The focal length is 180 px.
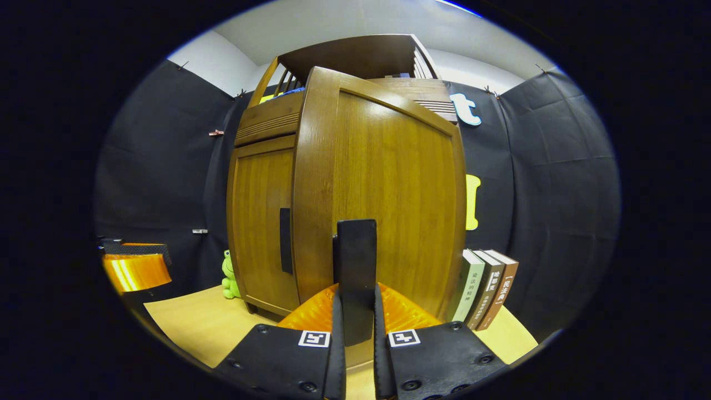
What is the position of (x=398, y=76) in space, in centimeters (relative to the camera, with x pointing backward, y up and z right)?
(-52.1, 57.7, 16.8)

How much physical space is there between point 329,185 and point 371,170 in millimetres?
47

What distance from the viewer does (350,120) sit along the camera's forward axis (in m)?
0.161

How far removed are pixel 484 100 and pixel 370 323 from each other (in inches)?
52.64

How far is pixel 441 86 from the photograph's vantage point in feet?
0.916

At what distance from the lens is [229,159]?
879 millimetres

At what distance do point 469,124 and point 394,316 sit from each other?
106.9cm

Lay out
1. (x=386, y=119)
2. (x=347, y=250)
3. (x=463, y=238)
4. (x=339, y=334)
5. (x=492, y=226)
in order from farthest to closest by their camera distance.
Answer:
(x=492, y=226) > (x=463, y=238) > (x=386, y=119) > (x=347, y=250) > (x=339, y=334)

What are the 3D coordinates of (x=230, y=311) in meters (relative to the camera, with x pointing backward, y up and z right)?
(-0.406, -0.441, -0.456)

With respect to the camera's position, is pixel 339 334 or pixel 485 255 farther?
pixel 485 255

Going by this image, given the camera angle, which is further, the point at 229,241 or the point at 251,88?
the point at 251,88

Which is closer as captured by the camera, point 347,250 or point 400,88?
point 347,250

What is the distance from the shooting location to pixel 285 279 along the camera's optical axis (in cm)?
36.2

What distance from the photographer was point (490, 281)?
30.4 centimetres

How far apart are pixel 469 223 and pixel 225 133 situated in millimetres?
1629

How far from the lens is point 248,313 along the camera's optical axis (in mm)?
431

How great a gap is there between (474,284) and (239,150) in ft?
2.466

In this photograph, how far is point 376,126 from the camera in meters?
0.176

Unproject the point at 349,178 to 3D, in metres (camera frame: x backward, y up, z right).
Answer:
(-0.160, 0.027, -0.006)

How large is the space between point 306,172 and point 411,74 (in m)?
0.785

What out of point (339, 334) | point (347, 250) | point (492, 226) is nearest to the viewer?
point (339, 334)

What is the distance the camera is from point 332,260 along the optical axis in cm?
14.6

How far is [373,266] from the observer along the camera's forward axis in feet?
0.400
